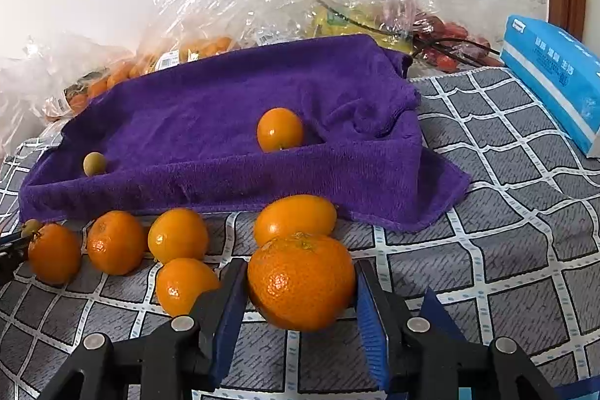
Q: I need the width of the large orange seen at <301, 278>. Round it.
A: 4 cm.
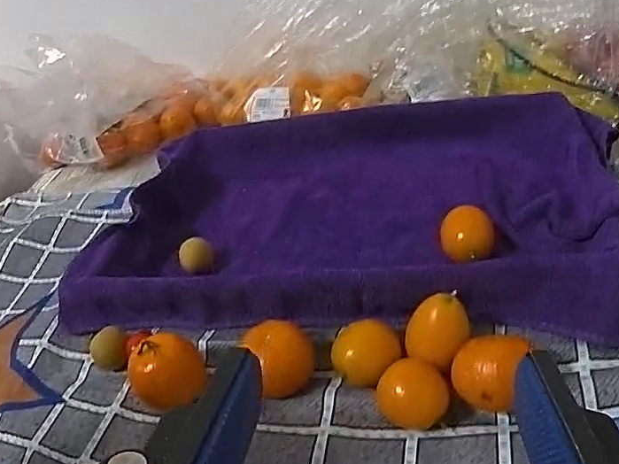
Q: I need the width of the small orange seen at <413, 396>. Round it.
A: 3 cm.
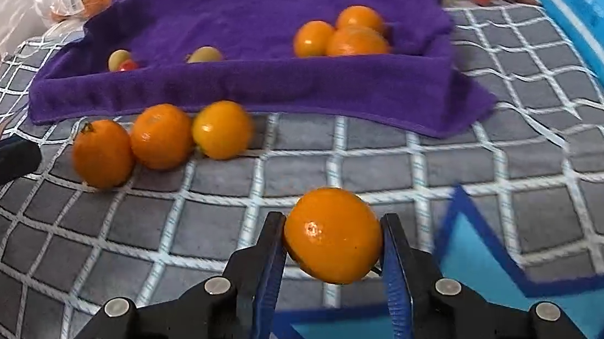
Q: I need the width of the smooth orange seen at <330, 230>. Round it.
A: 3 cm.
